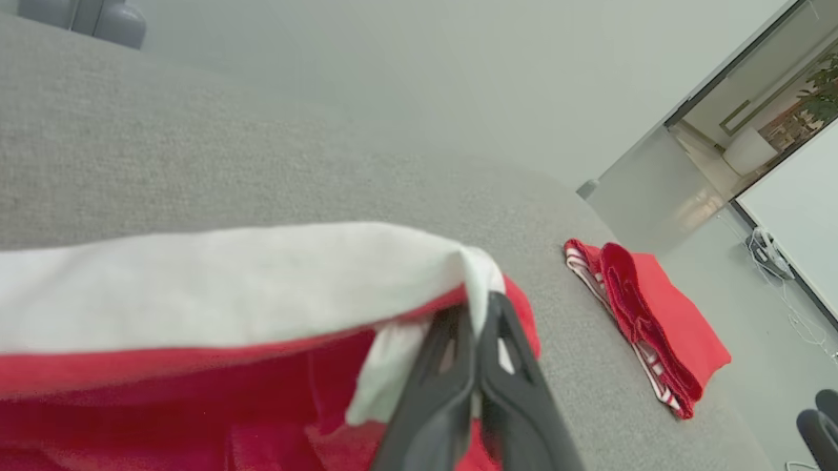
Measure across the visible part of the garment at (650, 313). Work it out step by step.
Real size ≈ 14.1 cm
Endpoints: (604, 246), (703, 390)
Apparent size = √((703 − 604)² + (390 − 246)²) = 175 px
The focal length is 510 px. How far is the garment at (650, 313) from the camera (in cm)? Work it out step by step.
Depth = focal length × real size ÷ apparent size = 510 × 14.1 ÷ 175 = 41.1 cm
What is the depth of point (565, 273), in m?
0.442
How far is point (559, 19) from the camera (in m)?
0.760
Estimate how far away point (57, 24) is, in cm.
48.0
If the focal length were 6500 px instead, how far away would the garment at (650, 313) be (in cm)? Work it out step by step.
Depth = focal length × real size ÷ apparent size = 6500 × 14.1 ÷ 175 = 523.7 cm
